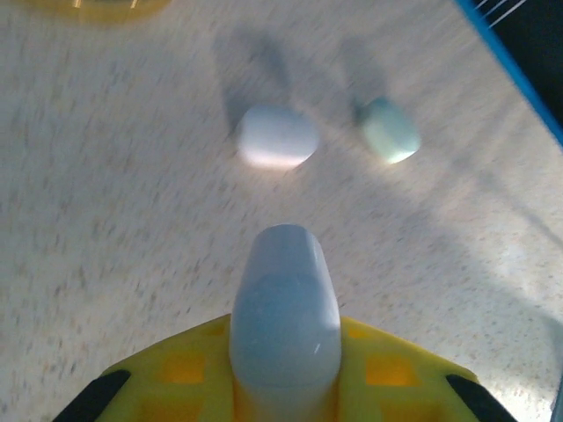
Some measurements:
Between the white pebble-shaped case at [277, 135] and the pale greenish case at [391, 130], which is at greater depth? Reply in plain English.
The pale greenish case is further.

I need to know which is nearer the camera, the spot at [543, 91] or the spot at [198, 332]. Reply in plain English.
It looks like the spot at [198, 332] is nearer.

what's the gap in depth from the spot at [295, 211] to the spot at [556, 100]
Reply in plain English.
0.280 metres behind.

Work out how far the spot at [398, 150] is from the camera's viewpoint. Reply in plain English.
0.300 metres, roughly.

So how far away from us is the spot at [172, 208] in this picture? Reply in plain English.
Roughly 0.213 metres from the viewpoint.

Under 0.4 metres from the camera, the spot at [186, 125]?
Yep.

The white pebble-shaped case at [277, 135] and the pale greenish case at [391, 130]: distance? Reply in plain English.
The distance is about 0.119 metres.

